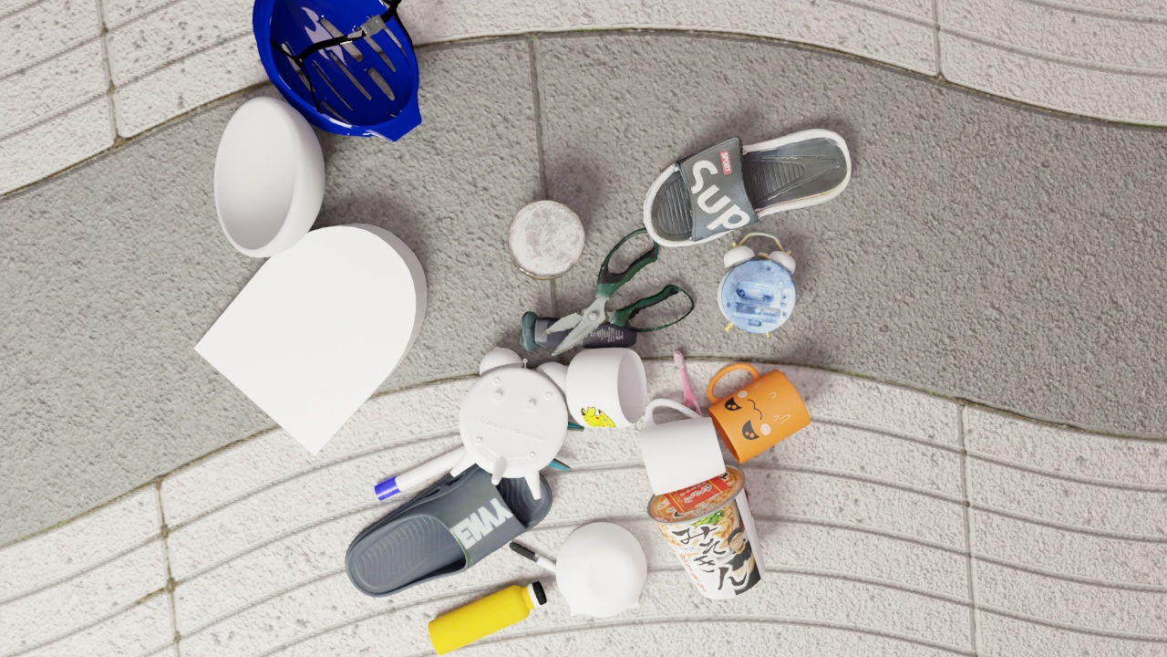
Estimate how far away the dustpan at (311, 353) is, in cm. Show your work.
Opposite edges: (399, 238), (254, 404)
Physical size across the view: about 26.5 cm
Size in pixels = sqrt((399 - 254)^2 + (404 - 238)^2) = 220 px
Focal length: about 840 px
Depth = focal length * physical size / size in pixels = 840 * 26.5 / 220 = 101.2 cm
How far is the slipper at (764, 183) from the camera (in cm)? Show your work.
Opposite edges: (643, 216), (847, 147)
Physical size across the view: about 25.8 cm
Size in pixels = sqrt((847 - 643)^2 + (216 - 147)^2) = 215 px
Depth = focal length * physical size / size in pixels = 840 * 25.8 / 215 = 100.8 cm
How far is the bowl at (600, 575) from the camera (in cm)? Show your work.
Opposite edges: (600, 521), (600, 617)
Physical size across the view: about 11.7 cm
Size in pixels = 617 - 521 = 96 px
Depth = focal length * physical size / size in pixels = 840 * 11.7 / 96 = 102.4 cm
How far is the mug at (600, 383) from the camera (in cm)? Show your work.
Opposite edges: (565, 387), (647, 387)
Physical size across the view: about 9.7 cm
Size in pixels = 647 - 565 = 82 px
Depth = focal length * physical size / size in pixels = 840 * 9.7 / 82 = 99.4 cm
